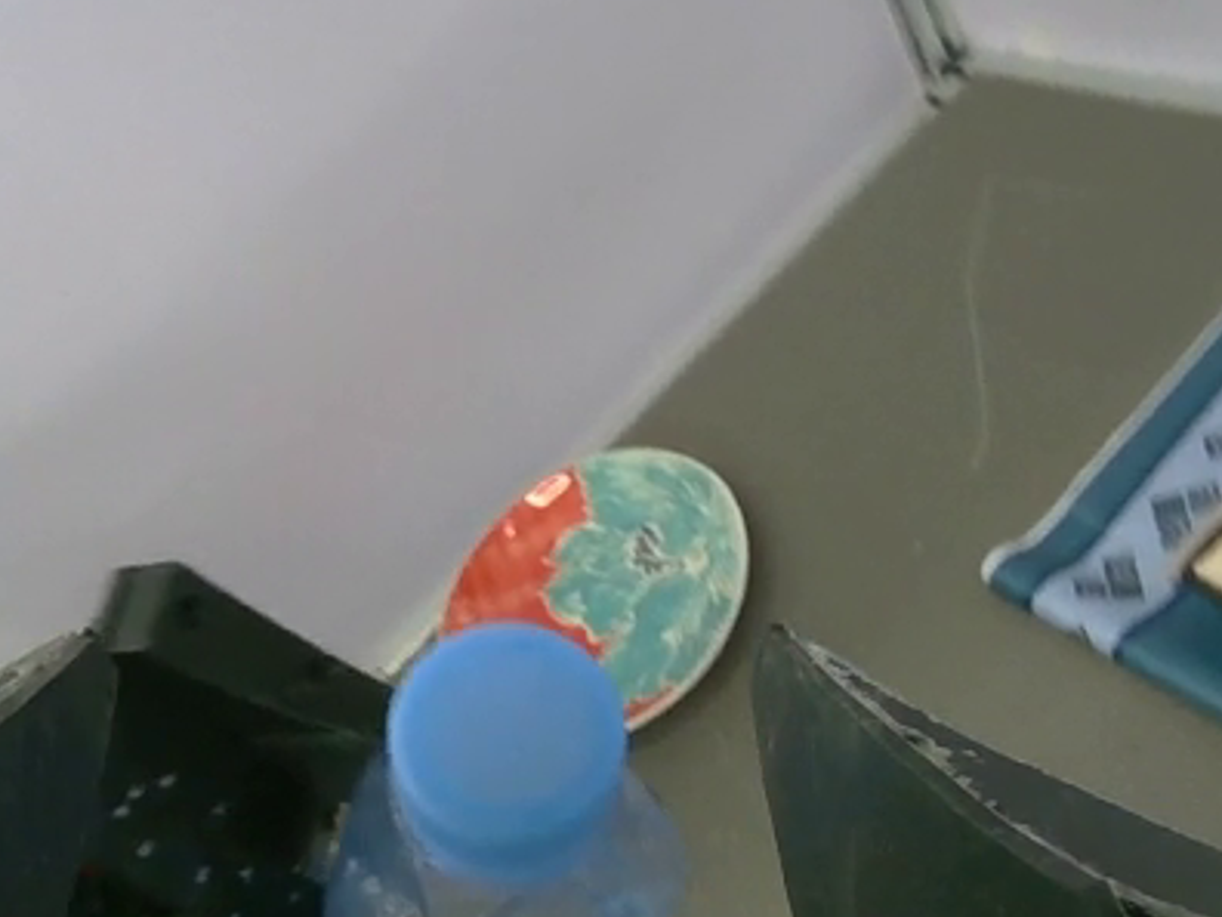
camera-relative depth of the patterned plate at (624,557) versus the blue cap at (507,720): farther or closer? farther
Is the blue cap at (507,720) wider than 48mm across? no
